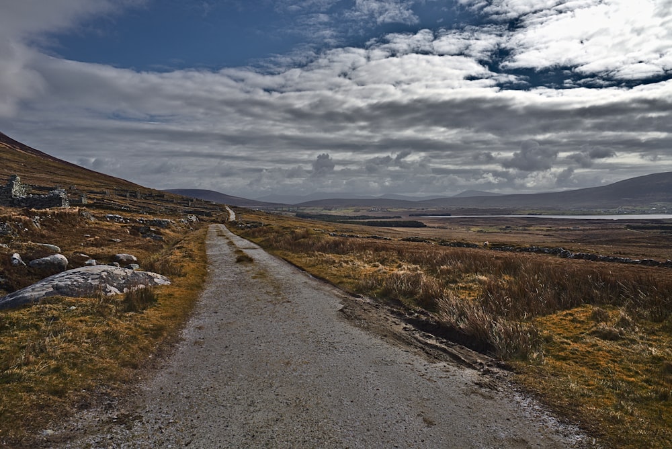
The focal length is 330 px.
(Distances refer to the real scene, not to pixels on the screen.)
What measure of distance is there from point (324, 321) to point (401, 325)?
279 cm

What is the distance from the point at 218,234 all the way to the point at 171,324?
47.0 m

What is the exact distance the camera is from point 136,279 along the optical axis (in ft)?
51.6

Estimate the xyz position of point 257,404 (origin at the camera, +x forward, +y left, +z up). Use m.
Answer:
(6.59, 1.55, -3.57)

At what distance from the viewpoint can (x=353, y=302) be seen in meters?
15.2

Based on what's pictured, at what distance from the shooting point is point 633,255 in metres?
43.6

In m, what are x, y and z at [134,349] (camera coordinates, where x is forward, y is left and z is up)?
(8.95, 5.43, -3.35)

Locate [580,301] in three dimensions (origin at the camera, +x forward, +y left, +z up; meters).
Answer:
(13.01, -9.56, -3.00)

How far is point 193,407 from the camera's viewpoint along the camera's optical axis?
644 centimetres

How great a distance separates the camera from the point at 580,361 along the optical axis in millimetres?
8430

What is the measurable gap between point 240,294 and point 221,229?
5584 cm

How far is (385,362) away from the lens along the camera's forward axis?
28.8ft

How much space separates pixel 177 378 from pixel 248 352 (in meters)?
2.01

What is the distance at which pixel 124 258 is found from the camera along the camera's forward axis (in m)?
22.3

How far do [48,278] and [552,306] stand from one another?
779 inches

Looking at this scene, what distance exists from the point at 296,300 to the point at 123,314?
674cm

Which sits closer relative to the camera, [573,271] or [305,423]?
[305,423]

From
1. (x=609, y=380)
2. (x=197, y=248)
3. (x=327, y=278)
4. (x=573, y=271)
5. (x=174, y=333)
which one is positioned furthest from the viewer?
(x=197, y=248)

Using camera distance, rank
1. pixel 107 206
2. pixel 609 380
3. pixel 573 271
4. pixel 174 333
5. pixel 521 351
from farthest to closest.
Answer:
pixel 107 206 > pixel 573 271 > pixel 174 333 > pixel 521 351 > pixel 609 380

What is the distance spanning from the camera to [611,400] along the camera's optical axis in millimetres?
6684

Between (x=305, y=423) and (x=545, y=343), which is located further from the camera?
(x=545, y=343)

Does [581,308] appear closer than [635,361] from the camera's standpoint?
No

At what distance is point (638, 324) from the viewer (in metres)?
10.3
